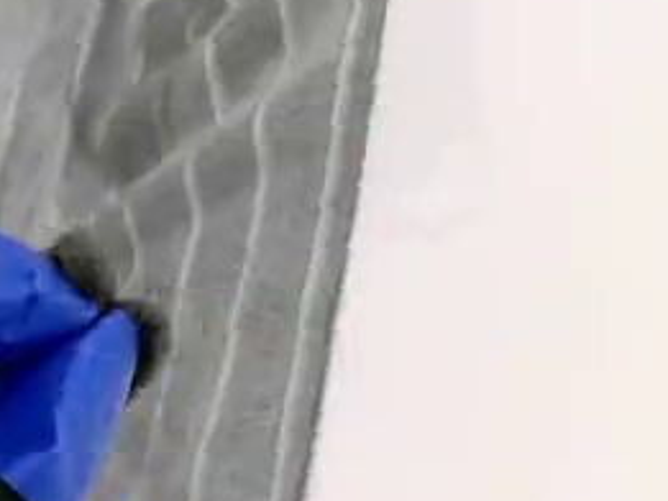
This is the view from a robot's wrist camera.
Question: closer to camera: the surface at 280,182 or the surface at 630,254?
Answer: The surface at 630,254

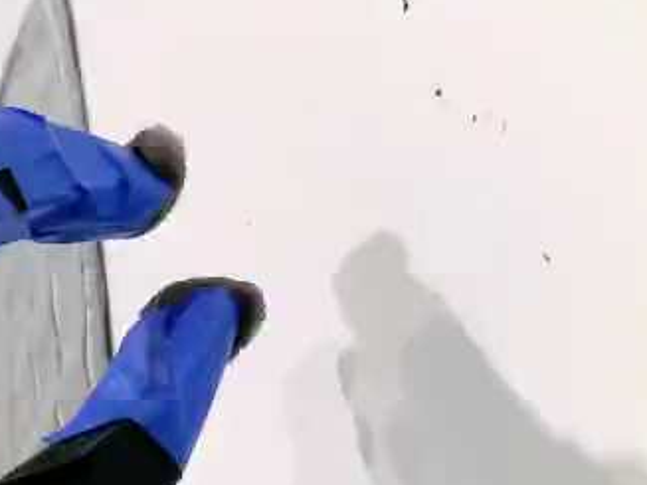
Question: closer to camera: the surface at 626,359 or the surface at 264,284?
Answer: The surface at 626,359

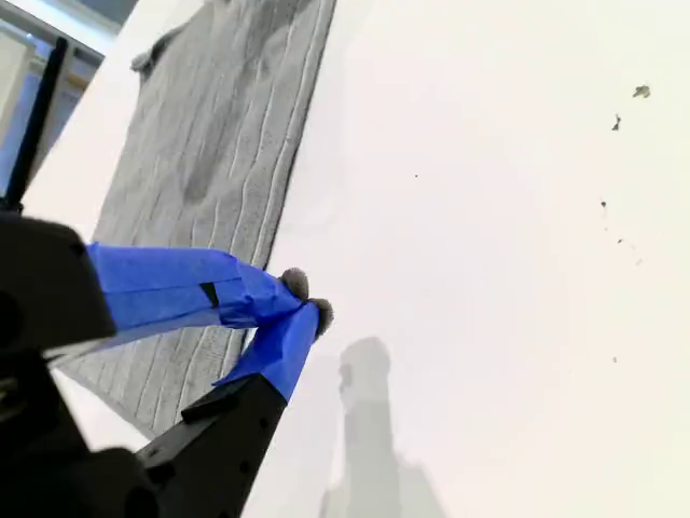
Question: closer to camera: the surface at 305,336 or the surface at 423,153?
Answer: The surface at 305,336

